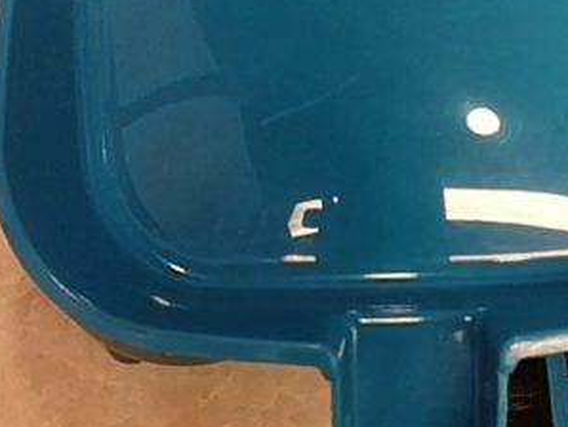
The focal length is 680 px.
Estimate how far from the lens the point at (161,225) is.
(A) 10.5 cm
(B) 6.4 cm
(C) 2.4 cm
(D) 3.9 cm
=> A
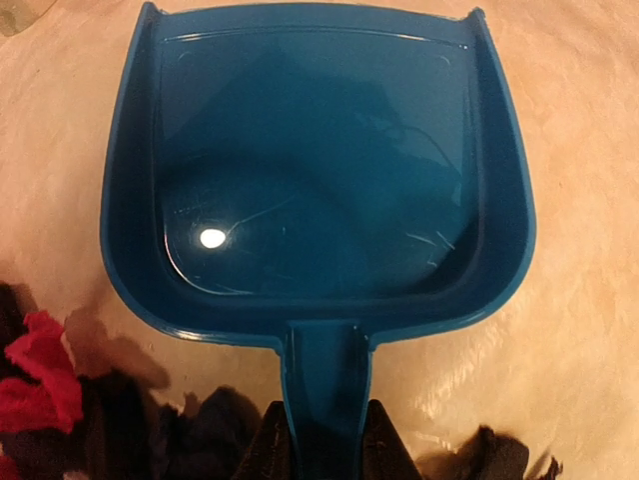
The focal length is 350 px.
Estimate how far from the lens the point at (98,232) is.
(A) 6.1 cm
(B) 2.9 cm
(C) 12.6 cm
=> C
